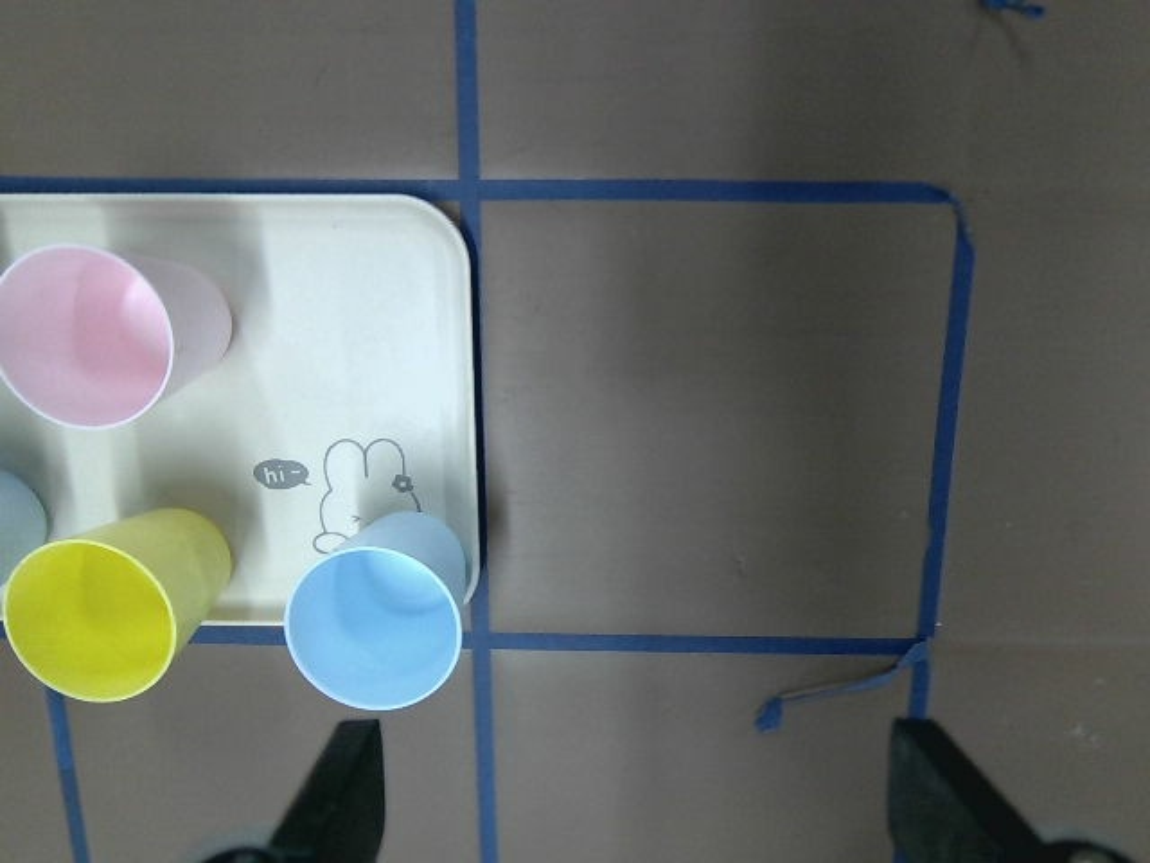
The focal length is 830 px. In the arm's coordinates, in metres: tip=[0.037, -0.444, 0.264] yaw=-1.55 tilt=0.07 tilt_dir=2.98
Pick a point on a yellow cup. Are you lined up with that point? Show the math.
Yellow cup: at (105, 603)
Spot straight below the gripper: (613, 450)
Offset right in the picture ≈ -0.250 m
Offset up in the picture ≈ -0.062 m
Picture right, in the arm's axes = (cos(yaw), sin(yaw)) = (cos(-1.55), sin(-1.55)) = (0.021, -1.000)
Picture up, in the arm's axes = (-sin(yaw), cos(yaw)) = (1.000, 0.021)
Move = offset right × picture right + offset up × picture up = -0.250 × (0.021, -1.000) + (-0.062) × (1.000, 0.021) = (-0.067, 0.249) m
Target = tip + move = (0.037, -0.444) + (-0.067, 0.249) = (-0.030, -0.195) m
Length of the move = √((-0.067)² + 0.249²) = 0.258 m
Lined up (within 0.02 m)? 0.258 ≥ 0.02, so no
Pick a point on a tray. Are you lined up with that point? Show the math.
Tray: at (333, 418)
Spot straight below the gripper: (613, 450)
Offset right in the picture ≈ -0.143 m
Offset up in the picture ≈ 0.021 m
Picture right, in the arm's axes = (cos(yaw), sin(yaw)) = (cos(-1.55), sin(-1.55)) = (0.021, -1.000)
Picture up, in the arm's axes = (-sin(yaw), cos(yaw)) = (1.000, 0.021)
Move = offset right × picture right + offset up × picture up = -0.143 × (0.021, -1.000) + 0.021 × (1.000, 0.021) = (0.018, 0.143) m
Target = tip + move = (0.037, -0.444) + (0.018, 0.143) = (0.055, -0.301) m
Length of the move = √(0.018² + 0.143²) = 0.144 m
Lined up (within 0.02 m)? 0.144 ≥ 0.02, so no
